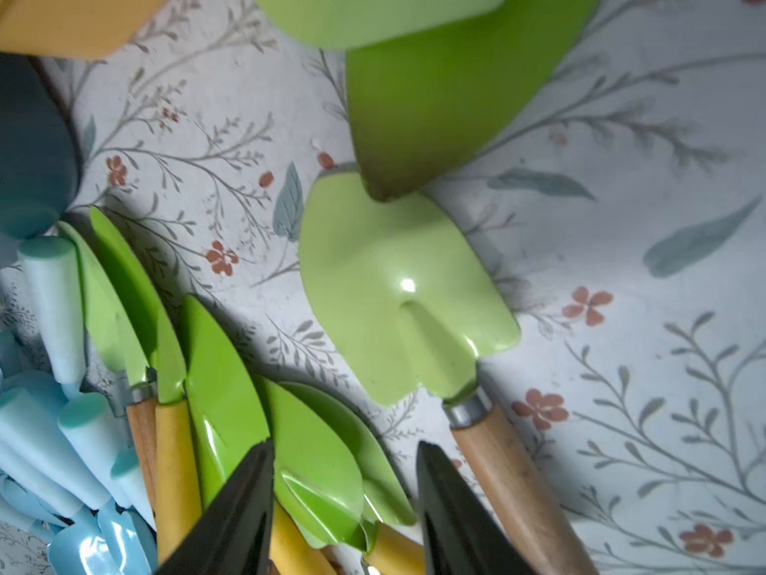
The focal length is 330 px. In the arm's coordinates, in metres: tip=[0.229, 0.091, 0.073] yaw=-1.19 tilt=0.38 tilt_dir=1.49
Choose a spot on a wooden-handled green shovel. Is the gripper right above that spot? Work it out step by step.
Wooden-handled green shovel: at (401, 300)
Spot straight below the gripper: (396, 355)
Error right in the picture ≈ 0.000 m
Error up in the picture ≈ 0.024 m
Picture right, in the arm's axes = (cos(yaw), sin(yaw)) = (cos(-1.19), sin(-1.19)) = (0.372, -0.928)
Picture up, in the arm's axes = (-sin(yaw), cos(yaw)) = (0.928, 0.372)
Move = error right · picture right + error up · picture up = 0.000 · (0.372, -0.928) + 0.024 · (0.928, 0.372) = (0.022, 0.009) m
New position = tip + move = (0.229, 0.091) + (0.022, 0.009) = (0.251, 0.100) m
Length of the move = √(0.022² + 0.009²) = 0.024 m
Lined up (within 0.02 m)? 0.024 ≥ 0.02, so no
